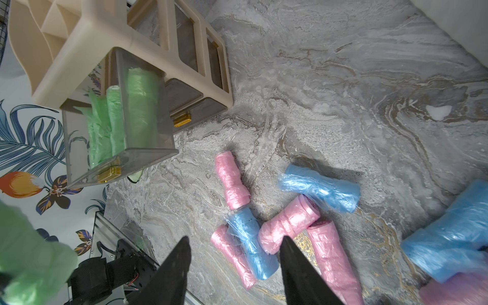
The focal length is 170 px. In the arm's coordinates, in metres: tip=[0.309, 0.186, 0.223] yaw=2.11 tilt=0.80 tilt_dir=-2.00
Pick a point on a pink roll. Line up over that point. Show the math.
Pink roll: pixel (300, 214)
Going straight down, the gripper lands at: (299, 206)
Offset right in the image: about 0.001 m
Offset up in the image: about -0.011 m
Image right, in the arm's axes = (cos(yaw), sin(yaw)) = (cos(2.11), sin(2.11)) = (-0.513, 0.858)
Image up, in the arm's axes = (-sin(yaw), cos(yaw)) = (-0.858, -0.513)
Move = offset right * image right + offset up * image up = 0.001 * (-0.513, 0.858) + (-0.011) * (-0.858, -0.513) = (0.009, 0.007) m
Target = tip + move = (0.309, 0.186) + (0.009, 0.007) = (0.318, 0.193) m
Distance to move = sqrt(0.009^2 + 0.007^2) = 0.011 m
Lined up before moving (within 0.02 m)? 0.011 < 0.02, so yes
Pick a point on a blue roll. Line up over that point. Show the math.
Blue roll: pixel (334, 194)
Going straight down, the gripper lands at: (299, 206)
Offset right in the image: about 0.045 m
Offset up in the image: about 0.017 m
Image right, in the arm's axes = (cos(yaw), sin(yaw)) = (cos(2.11), sin(2.11)) = (-0.513, 0.858)
Image up, in the arm's axes = (-sin(yaw), cos(yaw)) = (-0.858, -0.513)
Move = offset right * image right + offset up * image up = 0.045 * (-0.513, 0.858) + 0.017 * (-0.858, -0.513) = (-0.038, 0.030) m
Target = tip + move = (0.309, 0.186) + (-0.038, 0.030) = (0.271, 0.216) m
Distance to move = sqrt((-0.038)^2 + 0.030^2) = 0.048 m
Lined up before moving (within 0.02 m)? 0.048 >= 0.02, so no
